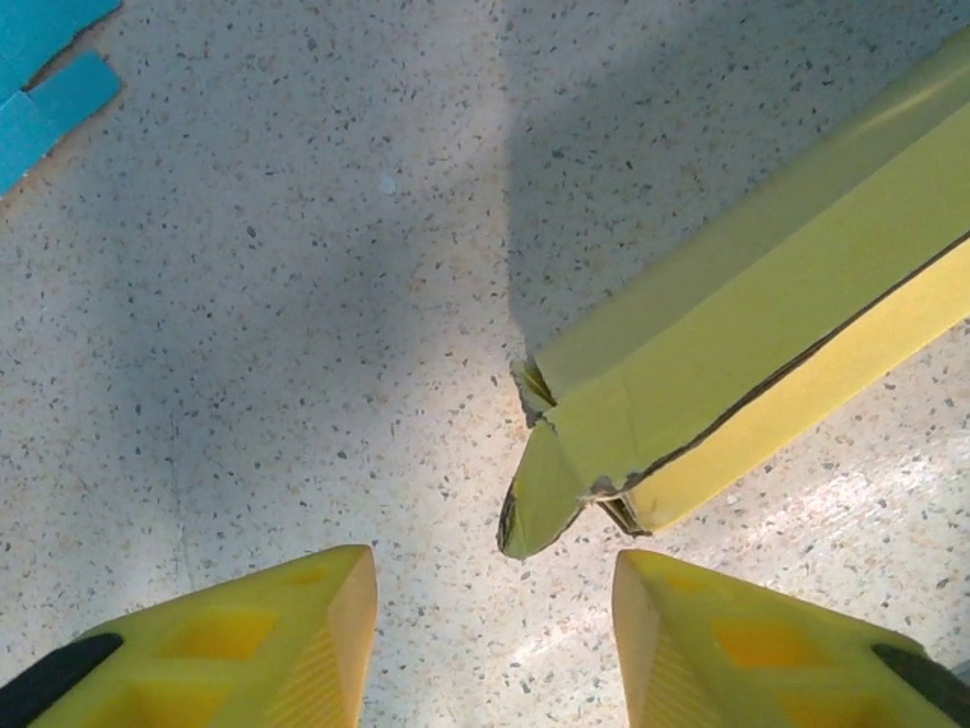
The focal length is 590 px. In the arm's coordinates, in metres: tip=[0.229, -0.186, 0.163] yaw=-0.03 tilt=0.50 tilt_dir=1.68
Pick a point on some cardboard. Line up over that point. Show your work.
Cardboard: pixel (732, 307)
Spot straight below the gripper: (522, 453)
Offset right in the picture ~ 0.055 m
Offset up in the picture ~ 0.049 m
Picture right, in the arm's axes = (cos(yaw), sin(yaw)) = (cos(-0.03), sin(-0.03)) = (1.000, -0.030)
Picture up, in the arm's axes = (-sin(yaw), cos(yaw)) = (0.030, 1.000)
Move = offset right * picture right + offset up * picture up = 0.055 * (1.000, -0.030) + 0.049 * (0.030, 1.000) = (0.056, 0.047) m
Goal = tip + move = (0.229, -0.186) + (0.056, 0.047) = (0.285, -0.139) m
Distance to move = sqrt(0.056**2 + 0.047**2) = 0.073 m
Lined up to begin with (within 0.02 m)? 0.073 >= 0.02, so no
